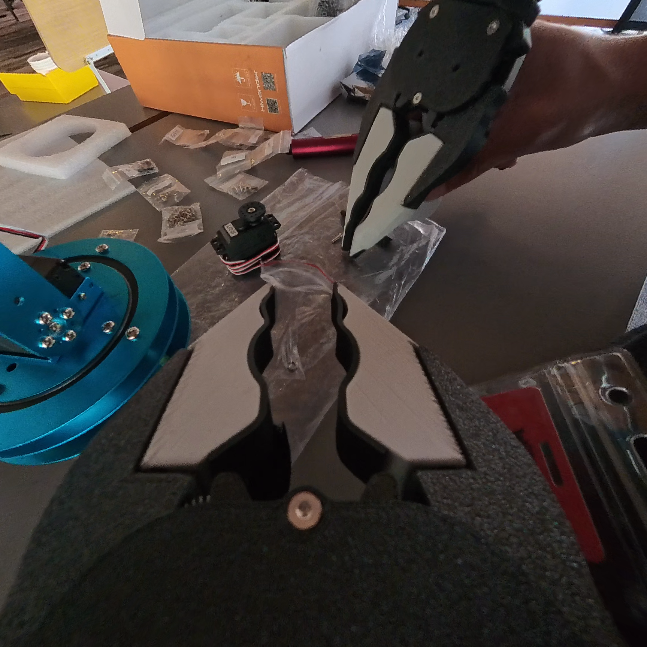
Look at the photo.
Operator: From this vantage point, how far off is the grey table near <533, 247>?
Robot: roughly 25.6 centimetres
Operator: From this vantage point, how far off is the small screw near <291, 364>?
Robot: roughly 20.8 centimetres
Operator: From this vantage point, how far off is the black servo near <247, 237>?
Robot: roughly 22.8 centimetres
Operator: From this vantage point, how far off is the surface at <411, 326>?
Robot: roughly 22.1 centimetres
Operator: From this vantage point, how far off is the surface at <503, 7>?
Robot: roughly 14.6 centimetres
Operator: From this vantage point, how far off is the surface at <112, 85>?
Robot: roughly 106.1 centimetres
